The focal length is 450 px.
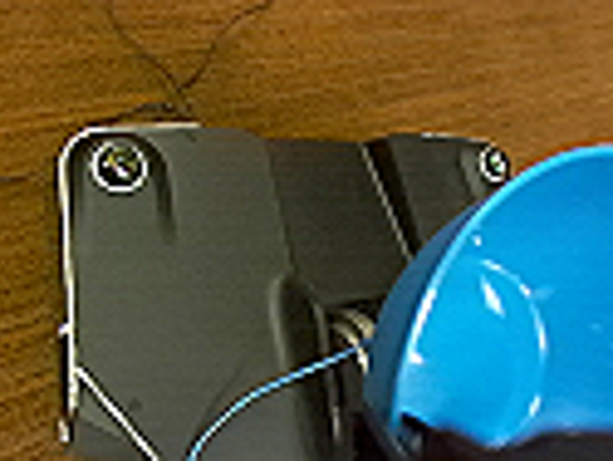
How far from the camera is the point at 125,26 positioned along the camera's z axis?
79.2cm

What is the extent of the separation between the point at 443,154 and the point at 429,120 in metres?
0.188

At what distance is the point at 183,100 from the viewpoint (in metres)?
0.746

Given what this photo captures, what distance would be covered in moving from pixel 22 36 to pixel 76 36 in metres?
0.081

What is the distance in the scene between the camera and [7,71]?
68.6cm

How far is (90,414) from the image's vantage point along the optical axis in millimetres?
386

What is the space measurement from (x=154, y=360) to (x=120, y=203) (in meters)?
0.165

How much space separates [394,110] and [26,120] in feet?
1.978

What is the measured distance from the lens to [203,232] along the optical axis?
0.479 meters

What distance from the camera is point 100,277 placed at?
0.428 metres

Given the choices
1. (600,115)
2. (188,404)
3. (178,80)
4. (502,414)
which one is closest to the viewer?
(502,414)

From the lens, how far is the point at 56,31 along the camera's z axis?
0.738 m

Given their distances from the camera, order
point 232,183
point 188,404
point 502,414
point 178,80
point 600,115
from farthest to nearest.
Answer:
point 600,115 → point 178,80 → point 232,183 → point 188,404 → point 502,414

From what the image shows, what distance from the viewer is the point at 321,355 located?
0.434 m

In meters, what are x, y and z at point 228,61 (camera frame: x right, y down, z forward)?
(-0.144, -0.311, 0.814)

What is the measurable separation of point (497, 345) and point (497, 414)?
0.092 ft

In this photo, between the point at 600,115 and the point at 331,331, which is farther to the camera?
the point at 600,115

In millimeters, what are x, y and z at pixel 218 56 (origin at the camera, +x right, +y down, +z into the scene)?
(-163, -322, 818)

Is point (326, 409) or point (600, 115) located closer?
point (326, 409)

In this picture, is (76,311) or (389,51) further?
(389,51)

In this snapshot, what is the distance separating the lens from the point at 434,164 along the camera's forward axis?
2.198 feet

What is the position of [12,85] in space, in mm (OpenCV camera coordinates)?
(-451, -222, 674)

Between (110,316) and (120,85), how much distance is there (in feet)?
1.469
